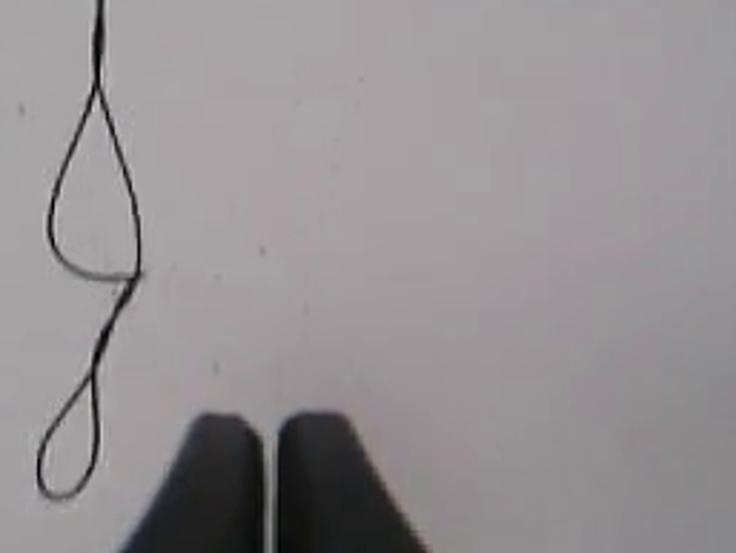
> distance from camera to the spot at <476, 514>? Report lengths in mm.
About 707 mm from the camera.
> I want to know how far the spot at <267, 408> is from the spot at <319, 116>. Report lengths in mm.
approx 155 mm
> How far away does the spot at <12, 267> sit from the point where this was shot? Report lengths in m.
Around 0.801 m.
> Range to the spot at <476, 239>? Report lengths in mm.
Looks like 691 mm.
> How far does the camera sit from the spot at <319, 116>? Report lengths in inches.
The camera is 28.2 in from the spot at <319, 116>.
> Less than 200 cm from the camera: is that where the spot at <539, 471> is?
yes
